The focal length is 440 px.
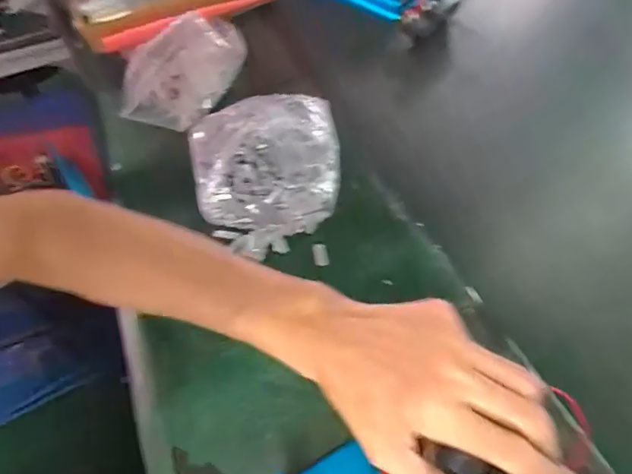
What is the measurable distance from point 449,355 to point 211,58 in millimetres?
507

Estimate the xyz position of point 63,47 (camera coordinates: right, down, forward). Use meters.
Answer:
(-0.424, -0.318, 0.732)

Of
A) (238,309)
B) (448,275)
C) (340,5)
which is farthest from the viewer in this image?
(340,5)

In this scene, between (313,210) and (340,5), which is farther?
(340,5)

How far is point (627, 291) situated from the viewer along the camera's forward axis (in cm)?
105.9

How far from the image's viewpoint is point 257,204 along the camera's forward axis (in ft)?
1.55

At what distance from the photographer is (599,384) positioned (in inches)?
45.57

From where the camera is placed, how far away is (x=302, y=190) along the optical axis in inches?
19.02

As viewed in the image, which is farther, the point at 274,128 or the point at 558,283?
the point at 558,283

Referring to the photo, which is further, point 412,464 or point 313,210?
point 313,210

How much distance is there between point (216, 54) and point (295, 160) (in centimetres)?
19.6

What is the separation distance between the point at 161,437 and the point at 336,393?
178 millimetres

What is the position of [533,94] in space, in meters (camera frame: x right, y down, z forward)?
(0.645, -0.422, 1.291)

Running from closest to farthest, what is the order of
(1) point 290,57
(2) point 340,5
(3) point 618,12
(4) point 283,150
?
(4) point 283,150 → (2) point 340,5 → (1) point 290,57 → (3) point 618,12

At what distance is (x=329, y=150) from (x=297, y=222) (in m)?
0.10

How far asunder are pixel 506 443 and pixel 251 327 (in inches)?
5.99

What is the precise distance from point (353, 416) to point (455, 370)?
67 millimetres

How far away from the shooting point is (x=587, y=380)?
1.18 meters

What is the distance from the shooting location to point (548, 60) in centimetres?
119.0

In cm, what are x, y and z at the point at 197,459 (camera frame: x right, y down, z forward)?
(-9.1, 17.0, 33.2)

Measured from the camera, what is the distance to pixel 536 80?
124.7 centimetres

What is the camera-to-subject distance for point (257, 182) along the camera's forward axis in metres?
0.49

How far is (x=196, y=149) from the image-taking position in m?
0.52
